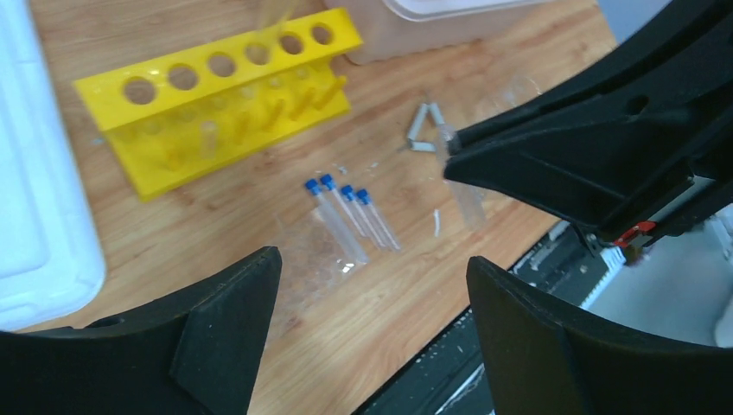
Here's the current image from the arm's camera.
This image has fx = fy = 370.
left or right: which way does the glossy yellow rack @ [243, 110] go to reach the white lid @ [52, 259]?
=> Left.
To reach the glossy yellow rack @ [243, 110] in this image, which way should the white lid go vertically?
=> Up.
